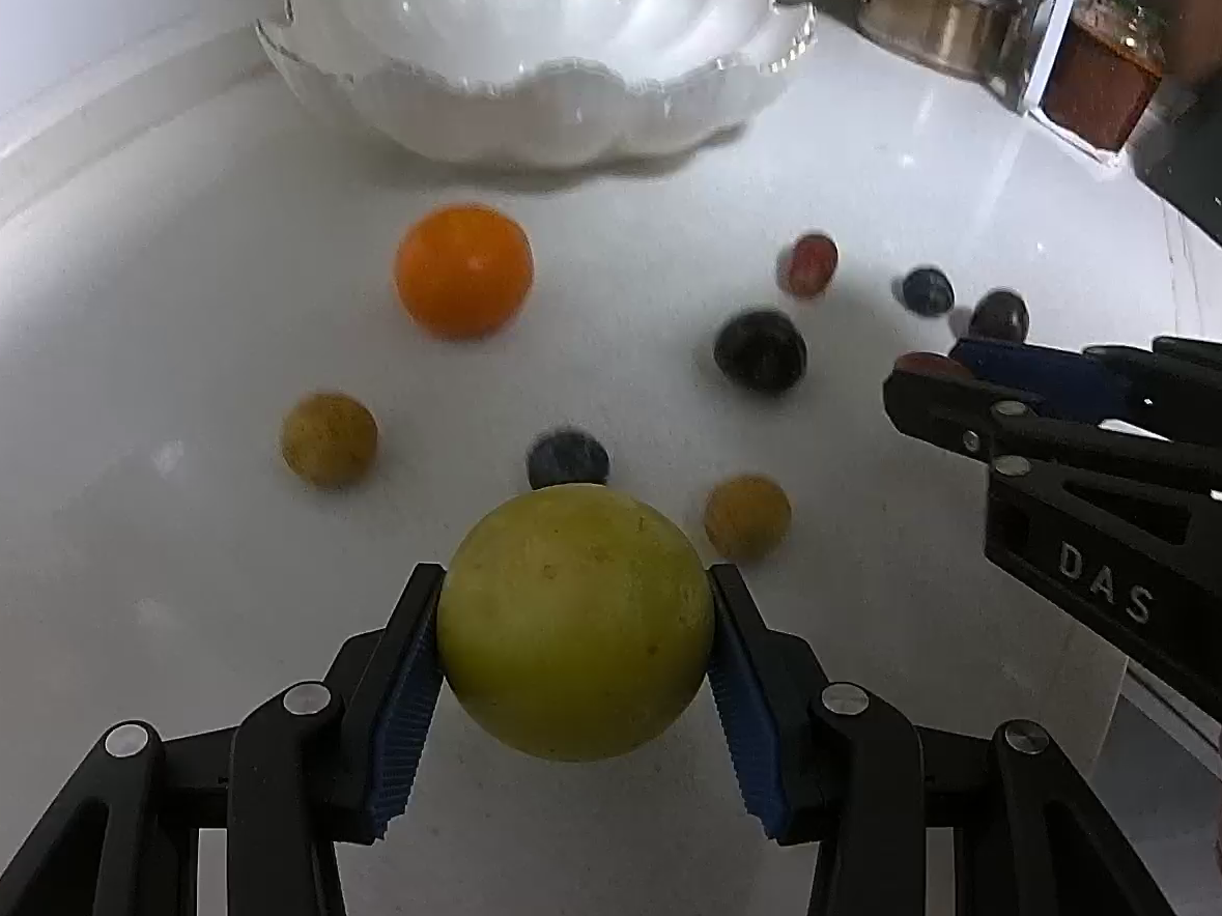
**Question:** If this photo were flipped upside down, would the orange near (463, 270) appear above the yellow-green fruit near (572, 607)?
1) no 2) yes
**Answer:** 1) no

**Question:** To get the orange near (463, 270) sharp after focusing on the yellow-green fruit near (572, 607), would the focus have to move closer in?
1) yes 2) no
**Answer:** 2) no

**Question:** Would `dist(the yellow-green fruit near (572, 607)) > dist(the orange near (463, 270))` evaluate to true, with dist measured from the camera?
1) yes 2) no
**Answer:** 2) no

